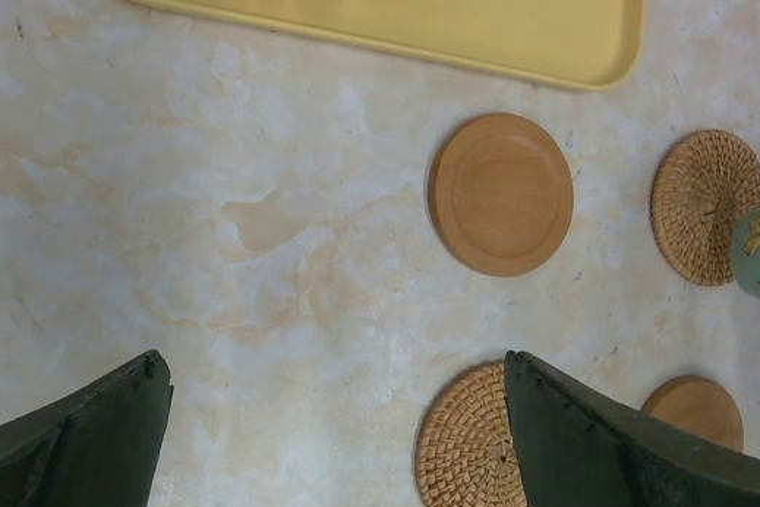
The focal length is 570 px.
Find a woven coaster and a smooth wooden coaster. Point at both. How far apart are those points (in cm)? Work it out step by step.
Woven coaster: pixel (470, 490), depth ≈ 32.0 cm
Smooth wooden coaster: pixel (500, 194), depth ≈ 31.6 cm
Difference in the image plane ≈ 16.6 cm
Depth difference = 32.0 - 31.6 = 0.4 cm
Straight-line distance = √(difference in the image plane² + depth difference²) = √(16.6² + 0.4²) = 16.6 cm
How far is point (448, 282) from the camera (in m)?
0.315
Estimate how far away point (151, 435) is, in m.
0.135
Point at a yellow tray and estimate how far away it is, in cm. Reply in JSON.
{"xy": [539, 10], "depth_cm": 32.2}
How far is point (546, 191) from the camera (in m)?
0.324
